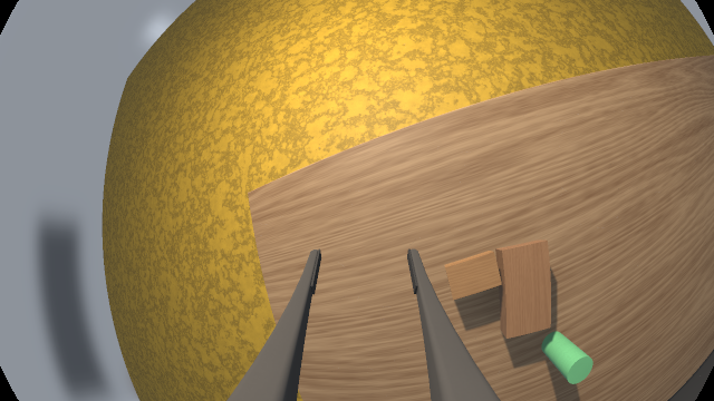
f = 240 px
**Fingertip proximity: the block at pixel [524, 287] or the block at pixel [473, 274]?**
block at pixel [473, 274]

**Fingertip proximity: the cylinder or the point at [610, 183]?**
cylinder

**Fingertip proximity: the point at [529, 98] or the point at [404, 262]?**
point at [404, 262]

